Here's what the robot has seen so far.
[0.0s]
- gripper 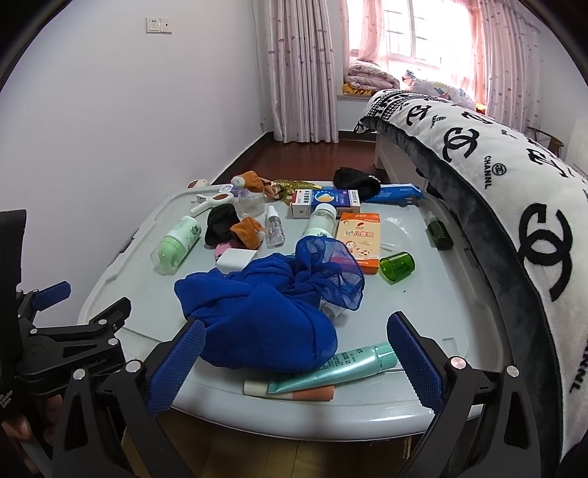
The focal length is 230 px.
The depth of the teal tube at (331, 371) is 6.9 in.
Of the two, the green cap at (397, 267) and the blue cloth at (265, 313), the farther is the green cap.
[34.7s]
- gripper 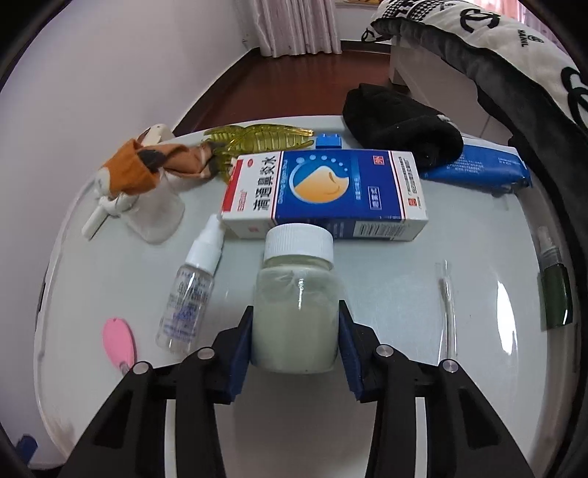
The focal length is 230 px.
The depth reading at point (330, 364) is 3.7 in.
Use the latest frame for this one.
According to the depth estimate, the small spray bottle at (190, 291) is 4.8 in from the camera.
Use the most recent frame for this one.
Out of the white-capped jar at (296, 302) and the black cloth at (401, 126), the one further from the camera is the black cloth.
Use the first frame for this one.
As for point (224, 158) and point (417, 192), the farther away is point (224, 158).
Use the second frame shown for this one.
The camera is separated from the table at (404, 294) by 4.7 in.
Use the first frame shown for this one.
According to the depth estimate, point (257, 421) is 6.5 in from the camera.
